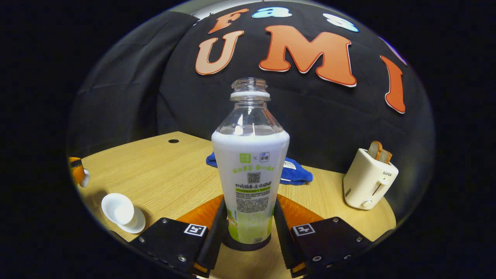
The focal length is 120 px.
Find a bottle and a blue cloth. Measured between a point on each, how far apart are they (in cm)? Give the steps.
Bottle: at (250, 138), depth ≈ 7.5 cm
Blue cloth: at (297, 176), depth ≈ 35.0 cm
Gap in the image plane ≈ 19.0 cm
Depth gap = 35.0 - 7.5 = 27.5 cm
Distance = sqrt(gap in the image plane^2 + depth gap^2) = sqrt(19.0^2 + 27.5^2) = 33.4 cm
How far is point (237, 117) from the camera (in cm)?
8.6
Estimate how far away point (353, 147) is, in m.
0.342
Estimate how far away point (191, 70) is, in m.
0.515
